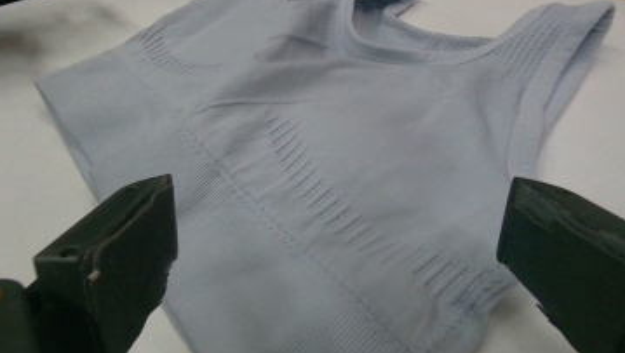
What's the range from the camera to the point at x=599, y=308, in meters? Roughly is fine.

About 0.07 meters

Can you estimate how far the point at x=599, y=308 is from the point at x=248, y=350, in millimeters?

About 110 millimeters

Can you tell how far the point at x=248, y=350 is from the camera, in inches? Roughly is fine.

About 5 inches

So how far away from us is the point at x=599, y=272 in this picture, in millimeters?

About 67 millimeters

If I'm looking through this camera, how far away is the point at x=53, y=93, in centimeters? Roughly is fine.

About 26 centimeters

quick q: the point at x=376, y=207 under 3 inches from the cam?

Nope

